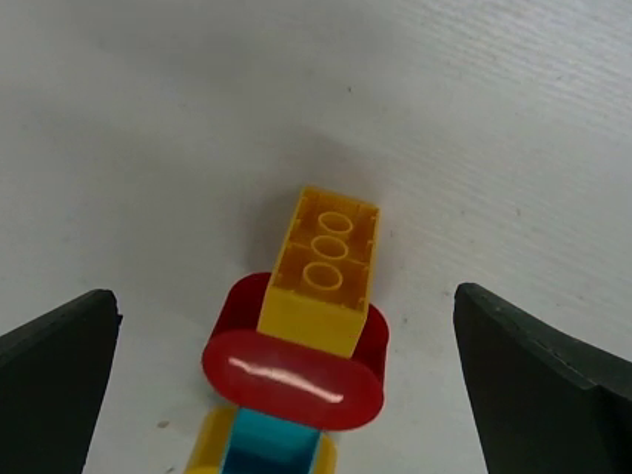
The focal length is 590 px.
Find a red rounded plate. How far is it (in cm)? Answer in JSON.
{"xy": [280, 378], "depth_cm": 19.7}
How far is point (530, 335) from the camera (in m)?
0.106
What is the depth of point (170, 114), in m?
0.230
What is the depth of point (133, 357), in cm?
26.7
